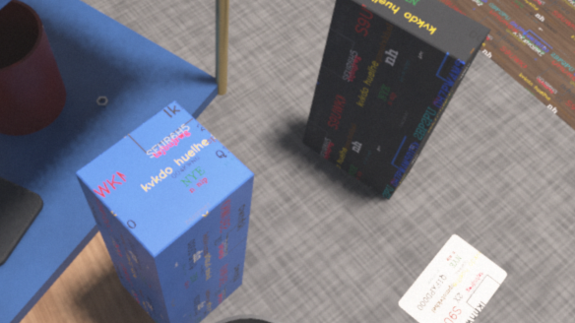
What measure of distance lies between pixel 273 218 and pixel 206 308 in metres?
0.107

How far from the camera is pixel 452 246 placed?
0.543 metres

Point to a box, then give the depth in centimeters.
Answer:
(387, 77), 44.6 centimeters

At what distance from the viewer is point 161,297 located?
1.237 ft

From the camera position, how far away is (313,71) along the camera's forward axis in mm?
625

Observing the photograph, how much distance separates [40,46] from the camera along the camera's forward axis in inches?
19.06

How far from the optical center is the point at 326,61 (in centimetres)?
47.4

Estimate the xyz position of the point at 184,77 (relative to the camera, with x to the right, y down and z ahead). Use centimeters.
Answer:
(-9.9, -8.1, 58.7)

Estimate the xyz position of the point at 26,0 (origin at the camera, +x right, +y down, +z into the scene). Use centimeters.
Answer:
(-26.7, -16.4, 61.6)

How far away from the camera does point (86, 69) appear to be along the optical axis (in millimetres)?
581

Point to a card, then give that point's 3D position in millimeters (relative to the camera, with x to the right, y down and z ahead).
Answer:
[452,290], at (137, 108, 523)

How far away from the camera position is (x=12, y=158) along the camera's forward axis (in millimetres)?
526

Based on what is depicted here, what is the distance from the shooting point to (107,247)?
1.379 feet
